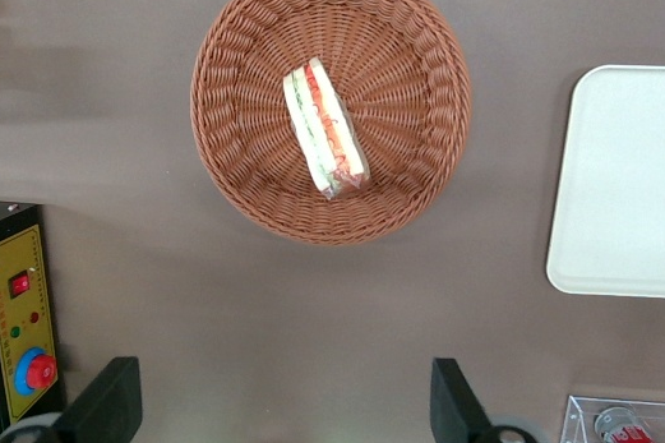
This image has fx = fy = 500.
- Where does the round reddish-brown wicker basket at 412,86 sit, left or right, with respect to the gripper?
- Looks like right.
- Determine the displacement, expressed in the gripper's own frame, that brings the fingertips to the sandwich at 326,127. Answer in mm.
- Move the gripper 14 millimeters to the right, 76 millimeters up and 335 millimeters forward.
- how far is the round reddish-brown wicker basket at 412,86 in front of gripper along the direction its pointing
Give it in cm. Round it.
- I'd say 40 centimeters.
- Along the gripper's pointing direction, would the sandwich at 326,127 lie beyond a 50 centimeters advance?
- no
